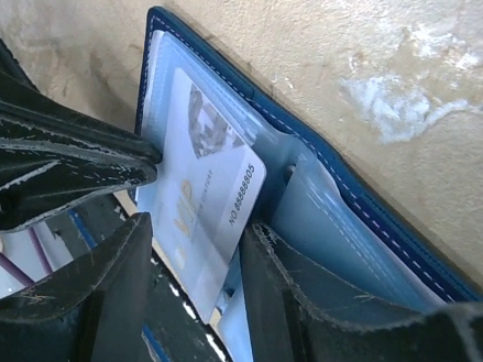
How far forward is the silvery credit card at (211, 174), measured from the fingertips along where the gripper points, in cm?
0.8 cm
